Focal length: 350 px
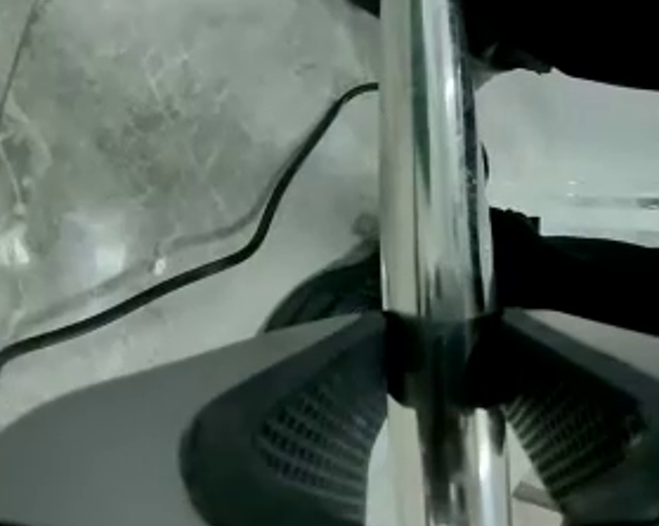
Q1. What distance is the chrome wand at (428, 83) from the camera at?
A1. Around 4 inches.

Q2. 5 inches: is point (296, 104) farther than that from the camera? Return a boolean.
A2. True

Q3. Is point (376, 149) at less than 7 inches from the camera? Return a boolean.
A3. False

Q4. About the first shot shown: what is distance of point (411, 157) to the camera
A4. Around 4 inches.

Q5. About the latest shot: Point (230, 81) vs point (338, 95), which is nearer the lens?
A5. Point (230, 81).

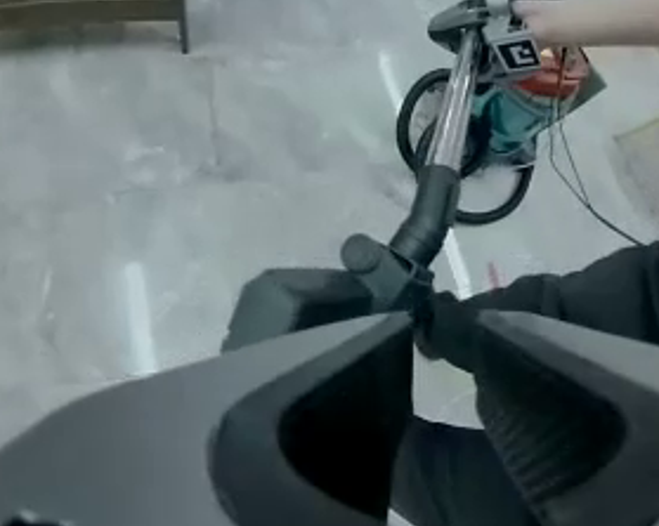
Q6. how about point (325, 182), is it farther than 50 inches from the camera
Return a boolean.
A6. False

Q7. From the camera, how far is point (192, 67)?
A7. Around 37 inches.

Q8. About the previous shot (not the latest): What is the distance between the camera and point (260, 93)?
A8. Around 9 inches.

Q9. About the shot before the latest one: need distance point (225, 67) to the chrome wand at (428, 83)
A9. Around 7 inches.

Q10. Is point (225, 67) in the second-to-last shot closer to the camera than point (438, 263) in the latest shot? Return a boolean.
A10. True

